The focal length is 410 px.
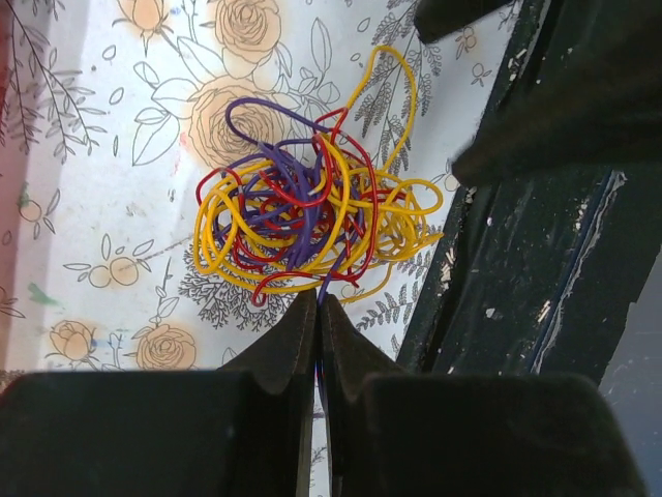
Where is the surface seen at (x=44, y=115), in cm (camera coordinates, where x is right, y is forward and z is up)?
(-10.6, 15.3, 5.2)

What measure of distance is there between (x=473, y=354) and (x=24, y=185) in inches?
9.19

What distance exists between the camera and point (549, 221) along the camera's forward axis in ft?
0.721

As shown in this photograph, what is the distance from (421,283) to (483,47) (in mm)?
115

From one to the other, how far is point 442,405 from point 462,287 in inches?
7.92

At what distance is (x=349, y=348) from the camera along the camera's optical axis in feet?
0.297

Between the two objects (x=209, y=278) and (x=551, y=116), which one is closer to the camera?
(x=551, y=116)

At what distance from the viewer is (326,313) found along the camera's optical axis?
0.117 meters

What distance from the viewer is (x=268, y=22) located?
16.2 cm

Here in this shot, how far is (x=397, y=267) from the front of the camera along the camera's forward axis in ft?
0.663

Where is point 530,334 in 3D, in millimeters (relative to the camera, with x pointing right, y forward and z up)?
(121, 236, -48)

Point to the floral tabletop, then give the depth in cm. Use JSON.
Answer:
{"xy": [93, 186], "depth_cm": 16.3}

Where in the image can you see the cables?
(310,212)

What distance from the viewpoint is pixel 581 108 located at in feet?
0.246

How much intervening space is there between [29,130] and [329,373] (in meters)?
0.152

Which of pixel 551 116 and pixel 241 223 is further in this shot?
pixel 241 223

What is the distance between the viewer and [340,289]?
19.8cm

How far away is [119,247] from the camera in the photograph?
6.74 inches
